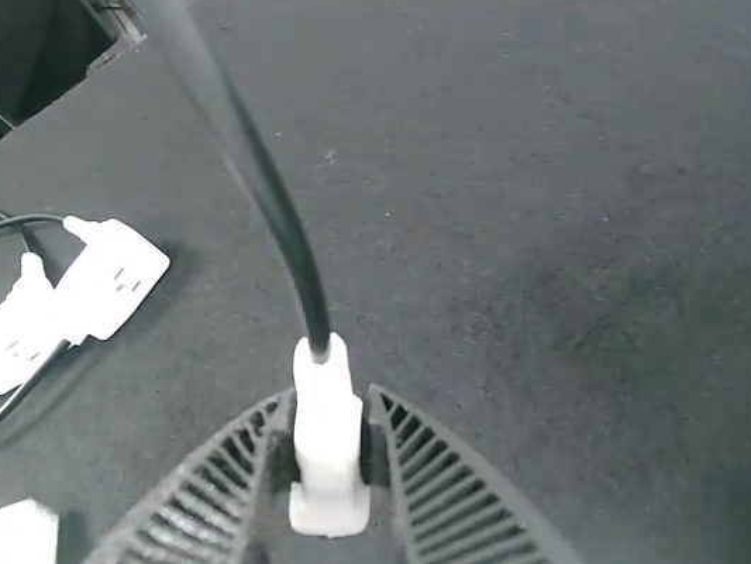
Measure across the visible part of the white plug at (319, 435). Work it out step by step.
True span ≈ 1.2 cm
Edge pixels: (293, 435), (360, 435)
Span in the image = 360 - 293 = 67 px
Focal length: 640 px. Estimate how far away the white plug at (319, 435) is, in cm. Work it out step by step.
Distance from the camera = focal length · true span / span in the image = 640 · 1.2 / 67 = 11.5 cm
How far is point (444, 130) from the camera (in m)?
0.28
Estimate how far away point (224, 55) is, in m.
0.34
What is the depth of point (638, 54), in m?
0.26
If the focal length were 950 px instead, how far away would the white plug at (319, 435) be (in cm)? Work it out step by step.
Distance from the camera = focal length · true span / span in the image = 950 · 1.2 / 67 = 17.0 cm
